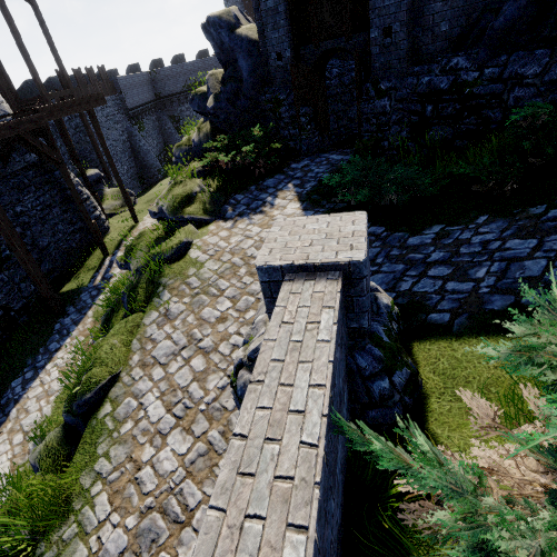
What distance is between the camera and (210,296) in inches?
290

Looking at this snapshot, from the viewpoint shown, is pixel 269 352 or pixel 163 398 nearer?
pixel 269 352

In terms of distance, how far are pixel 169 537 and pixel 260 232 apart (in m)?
6.24

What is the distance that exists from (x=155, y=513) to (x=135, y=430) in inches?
52.5

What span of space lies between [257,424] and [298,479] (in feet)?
1.25

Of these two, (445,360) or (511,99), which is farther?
(511,99)

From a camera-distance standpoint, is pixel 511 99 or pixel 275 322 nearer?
pixel 275 322

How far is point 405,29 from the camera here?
843cm

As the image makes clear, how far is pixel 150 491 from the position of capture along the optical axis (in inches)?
188

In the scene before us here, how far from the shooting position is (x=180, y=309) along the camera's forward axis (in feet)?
23.8

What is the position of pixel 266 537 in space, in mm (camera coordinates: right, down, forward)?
(-55, 1089, 1481)

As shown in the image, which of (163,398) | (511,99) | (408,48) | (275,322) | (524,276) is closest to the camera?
(275,322)

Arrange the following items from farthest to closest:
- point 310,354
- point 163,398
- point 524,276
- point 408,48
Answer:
point 408,48, point 163,398, point 524,276, point 310,354

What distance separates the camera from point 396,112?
922 centimetres

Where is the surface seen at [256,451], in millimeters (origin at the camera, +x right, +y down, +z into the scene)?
(-118, 892, 1812)

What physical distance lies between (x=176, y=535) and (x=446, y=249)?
534cm

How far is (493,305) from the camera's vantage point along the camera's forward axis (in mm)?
3947

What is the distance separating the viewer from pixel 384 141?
9757 mm

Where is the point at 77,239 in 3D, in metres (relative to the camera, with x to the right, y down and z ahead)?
(-9.10, -1.74, 15.58)

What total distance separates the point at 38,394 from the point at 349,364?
29.1 feet

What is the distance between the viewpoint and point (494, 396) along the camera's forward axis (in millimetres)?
3171

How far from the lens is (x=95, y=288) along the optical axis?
1296 cm

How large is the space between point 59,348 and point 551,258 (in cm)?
1154
